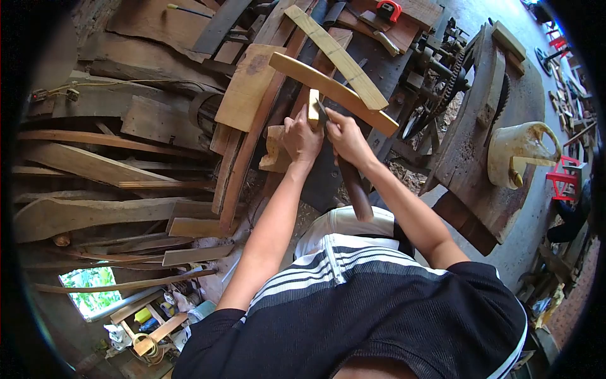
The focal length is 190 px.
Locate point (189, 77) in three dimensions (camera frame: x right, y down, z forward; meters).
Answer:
(-0.841, -0.801, 1.002)

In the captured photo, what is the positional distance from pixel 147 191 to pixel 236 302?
114.1cm

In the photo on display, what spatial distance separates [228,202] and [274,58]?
444 mm

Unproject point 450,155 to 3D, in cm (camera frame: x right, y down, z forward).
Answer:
(33.8, -8.6, 36.9)

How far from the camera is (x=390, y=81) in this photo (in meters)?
0.424

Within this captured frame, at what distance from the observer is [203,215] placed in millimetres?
1154

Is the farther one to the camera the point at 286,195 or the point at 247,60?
the point at 247,60

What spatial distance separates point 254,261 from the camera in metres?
0.289

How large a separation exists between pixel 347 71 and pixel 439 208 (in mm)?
399

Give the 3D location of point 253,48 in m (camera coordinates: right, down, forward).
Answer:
(-0.173, -0.447, 0.470)

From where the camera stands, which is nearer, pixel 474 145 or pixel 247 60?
pixel 474 145

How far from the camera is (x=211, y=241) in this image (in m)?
1.621

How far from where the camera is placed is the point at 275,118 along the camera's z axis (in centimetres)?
48.6

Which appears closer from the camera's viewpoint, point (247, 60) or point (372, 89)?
point (372, 89)

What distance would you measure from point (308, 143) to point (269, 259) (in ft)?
0.789

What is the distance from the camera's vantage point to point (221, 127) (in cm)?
53.7

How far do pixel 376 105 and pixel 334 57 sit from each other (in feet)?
0.552

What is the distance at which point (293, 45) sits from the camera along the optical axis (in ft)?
1.479

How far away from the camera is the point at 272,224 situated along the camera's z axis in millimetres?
327

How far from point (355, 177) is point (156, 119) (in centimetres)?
119.8

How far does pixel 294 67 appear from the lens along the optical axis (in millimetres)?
424
